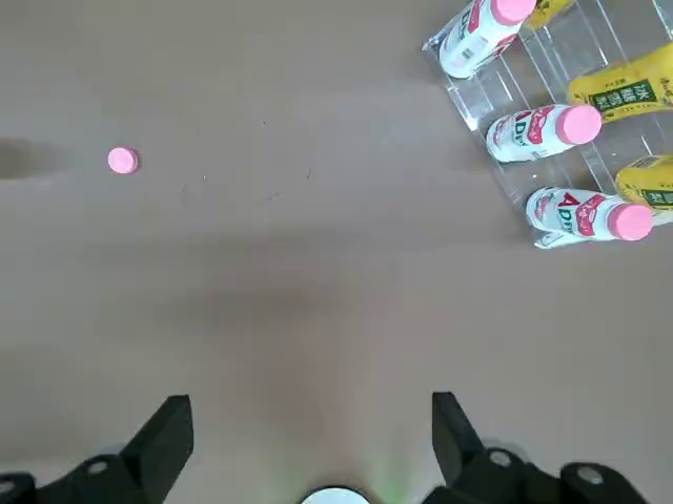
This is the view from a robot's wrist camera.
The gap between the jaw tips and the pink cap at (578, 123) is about 409 millimetres.
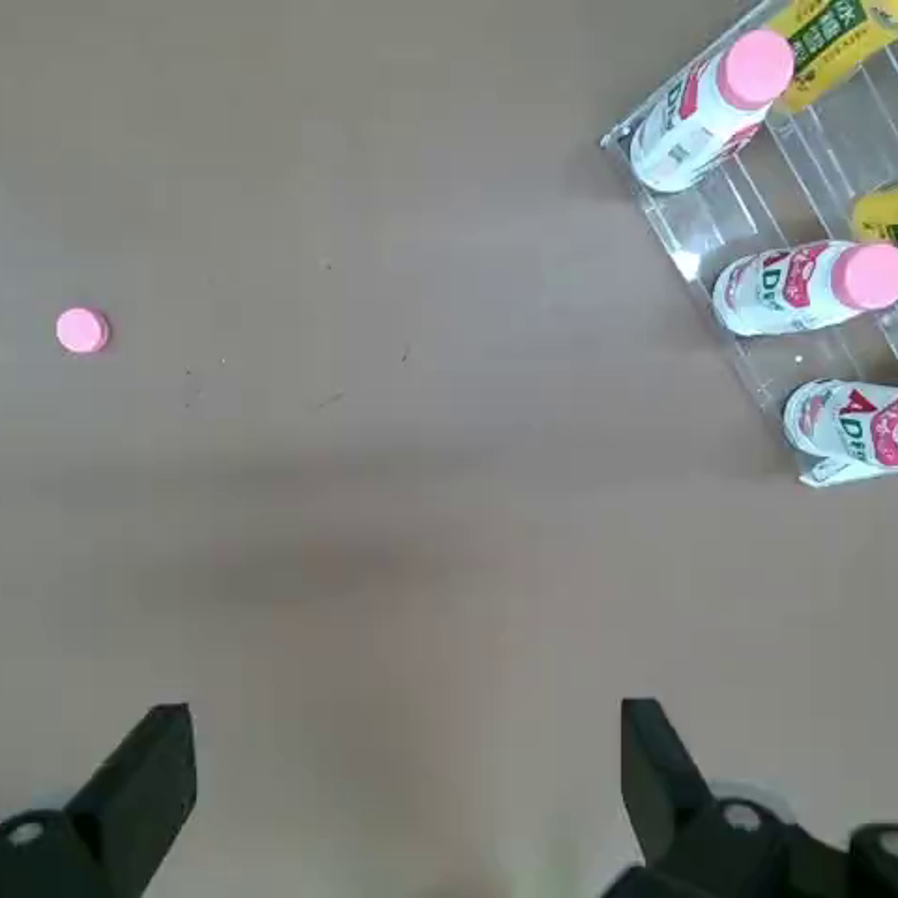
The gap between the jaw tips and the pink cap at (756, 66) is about 421 millimetres.
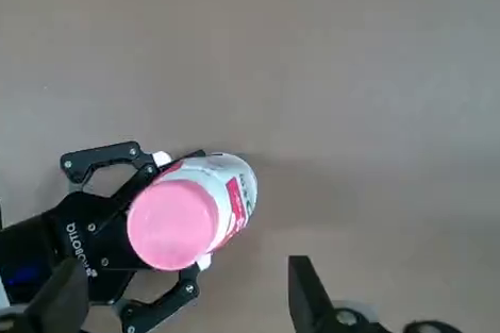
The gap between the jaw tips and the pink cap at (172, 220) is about 31 millimetres.
